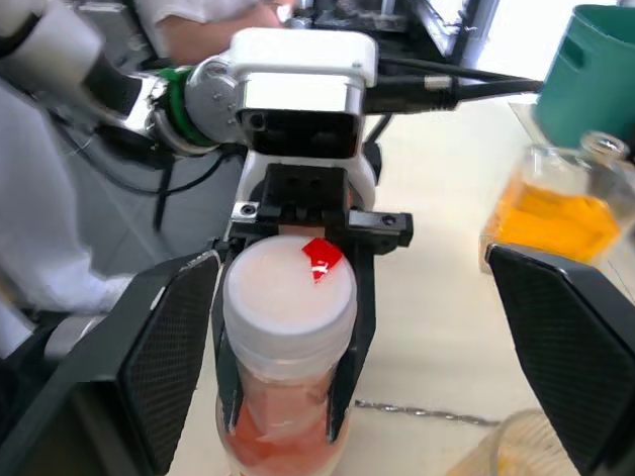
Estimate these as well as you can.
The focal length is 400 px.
larger camera distance point column 548, row 164 or point column 352, row 222	Point column 548, row 164
point column 594, row 219 camera range	12in
camera-to-point column 276, row 377 distance	5in
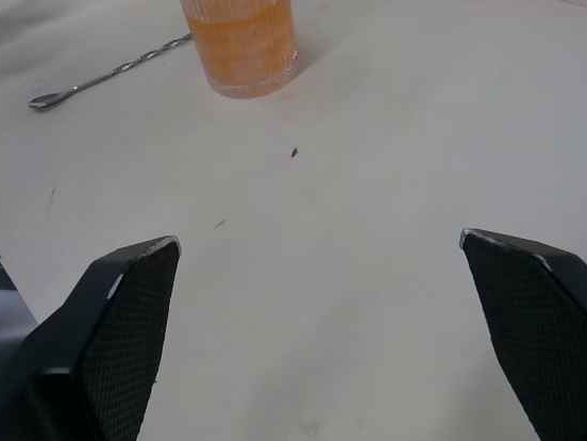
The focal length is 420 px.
larger camera distance point column 349, row 435 or point column 65, row 193	Point column 65, row 193
point column 67, row 59 camera range	13in
camera-to-point column 238, row 242 distance	8in
